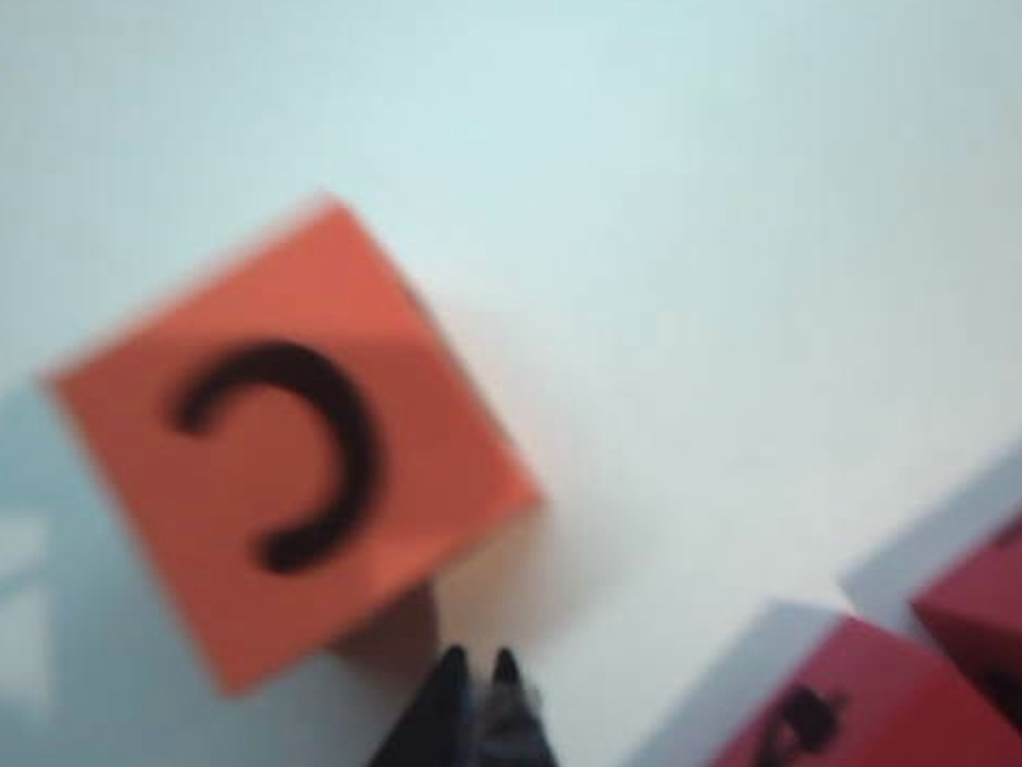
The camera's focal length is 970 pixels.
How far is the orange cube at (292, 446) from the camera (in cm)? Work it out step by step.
Physical size ≈ 5.0 cm
Endpoints: (196, 290), (389, 603)
Size in pixels = √((389 - 196)² + (603 - 290)²) = 368 px
Distance from the camera = focal length × physical size / size in pixels = 970 × 5.0 / 368 = 13.2 cm
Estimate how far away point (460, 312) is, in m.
0.186
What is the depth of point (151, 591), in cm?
17.8
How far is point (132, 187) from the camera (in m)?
0.191
